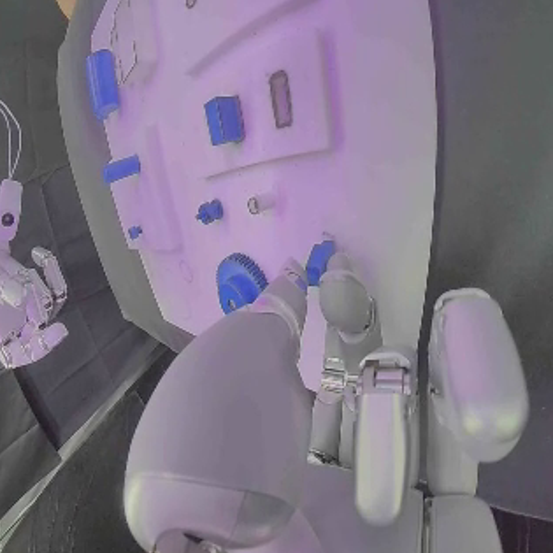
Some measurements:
1. Locate a small blue peg and estimate the distance from the camera (cm). Answer not visible if you can't see it.
(322, 262), 12.8cm
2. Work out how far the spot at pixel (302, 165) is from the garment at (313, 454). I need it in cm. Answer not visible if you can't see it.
not visible
3. Camera-to-spot at pixel (202, 162) range? I need it in cm.
about 17.7cm
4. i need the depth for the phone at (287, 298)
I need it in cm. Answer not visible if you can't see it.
not visible
5. From where this photo was taken, how far away is the spot at pixel (130, 360)? I need it in cm.
about 133.4cm
